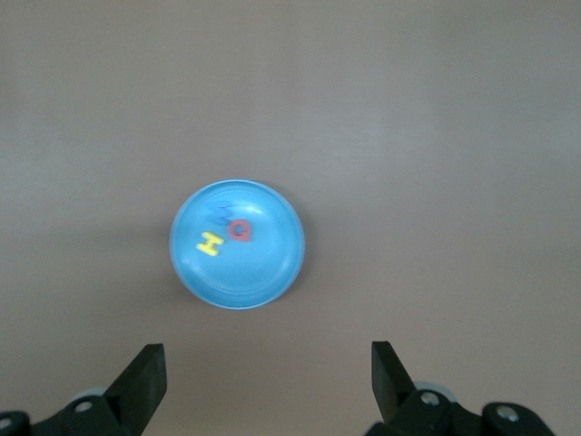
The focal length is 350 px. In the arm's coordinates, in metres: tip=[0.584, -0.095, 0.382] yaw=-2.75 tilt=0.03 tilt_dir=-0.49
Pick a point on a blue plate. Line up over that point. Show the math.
Blue plate: pixel (237, 240)
Where the gripper would land: (287, 235)
Offset right in the picture ≈ -0.077 m
Offset up in the picture ≈ -0.006 m
Picture right, in the arm's axes = (cos(yaw), sin(yaw)) = (cos(-2.75), sin(-2.75)) = (-0.924, -0.382)
Picture up, in the arm's axes = (-sin(yaw), cos(yaw)) = (0.382, -0.924)
Move = offset right · picture right + offset up · picture up = -0.077 · (-0.924, -0.382) + (-0.006) · (0.382, -0.924) = (0.069, 0.035) m
Target = tip + move = (0.584, -0.095) + (0.069, 0.035) = (0.653, -0.060) m
Length of the move = √(0.069² + 0.035²) = 0.077 m
Lined up before the move (within 0.02 m)? 0.077 ≥ 0.02, so no
